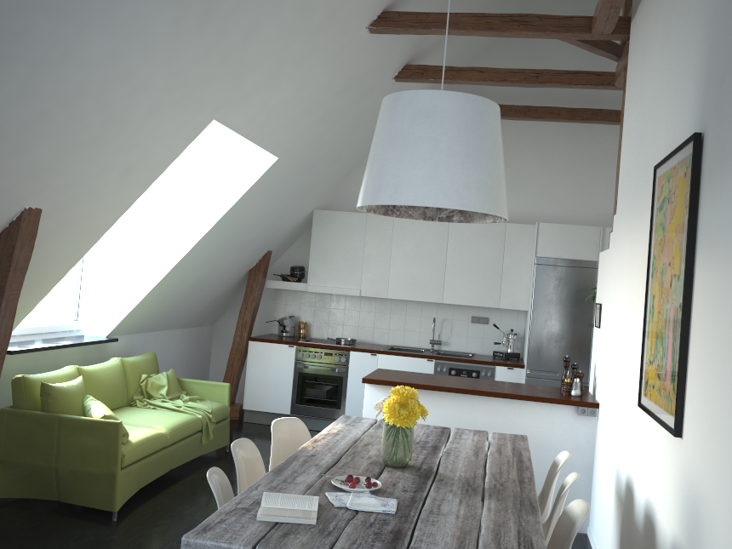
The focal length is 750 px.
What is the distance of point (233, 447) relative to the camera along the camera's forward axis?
11.7ft

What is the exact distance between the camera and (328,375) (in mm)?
7958

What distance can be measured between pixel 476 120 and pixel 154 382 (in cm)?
424

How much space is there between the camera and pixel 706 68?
295 centimetres

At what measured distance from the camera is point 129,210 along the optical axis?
6.54m

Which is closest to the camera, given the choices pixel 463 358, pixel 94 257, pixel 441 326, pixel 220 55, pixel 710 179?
pixel 710 179

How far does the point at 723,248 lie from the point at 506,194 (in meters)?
1.04

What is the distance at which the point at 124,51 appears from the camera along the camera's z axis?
3659 millimetres

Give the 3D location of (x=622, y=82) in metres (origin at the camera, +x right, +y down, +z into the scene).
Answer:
(1.99, -1.49, 5.79)

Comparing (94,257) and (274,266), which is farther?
(274,266)

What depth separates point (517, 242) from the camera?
26.0ft

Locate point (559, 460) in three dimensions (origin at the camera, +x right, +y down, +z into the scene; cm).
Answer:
(105, 101, 409)

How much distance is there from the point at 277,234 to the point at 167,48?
4.19 meters

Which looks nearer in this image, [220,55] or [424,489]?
[424,489]

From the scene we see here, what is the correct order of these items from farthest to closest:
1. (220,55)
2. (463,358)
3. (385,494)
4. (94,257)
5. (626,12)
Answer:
(463,358)
(94,257)
(626,12)
(220,55)
(385,494)

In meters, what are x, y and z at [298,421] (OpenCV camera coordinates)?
(-0.39, 0.86, 4.40)

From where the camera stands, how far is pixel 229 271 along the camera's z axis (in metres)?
7.78

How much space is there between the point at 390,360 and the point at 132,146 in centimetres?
413

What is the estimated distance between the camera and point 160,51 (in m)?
3.88

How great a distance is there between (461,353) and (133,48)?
556 centimetres

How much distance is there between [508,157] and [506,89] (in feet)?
2.53

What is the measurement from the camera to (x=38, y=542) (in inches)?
169
